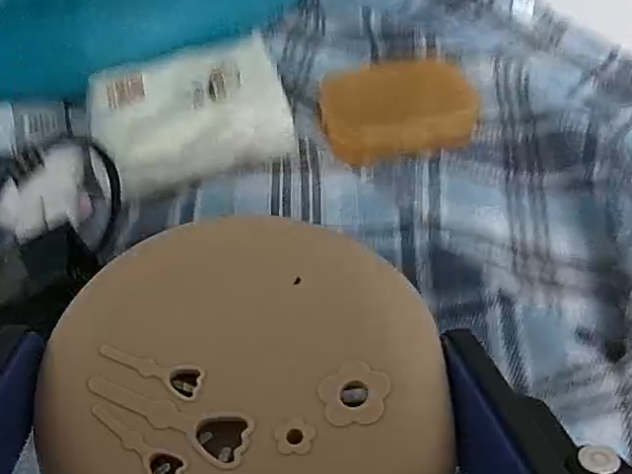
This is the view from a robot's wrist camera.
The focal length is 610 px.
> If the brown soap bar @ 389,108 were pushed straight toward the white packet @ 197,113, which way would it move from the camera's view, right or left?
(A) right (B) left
(B) left
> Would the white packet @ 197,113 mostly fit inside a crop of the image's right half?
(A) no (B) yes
(A) no
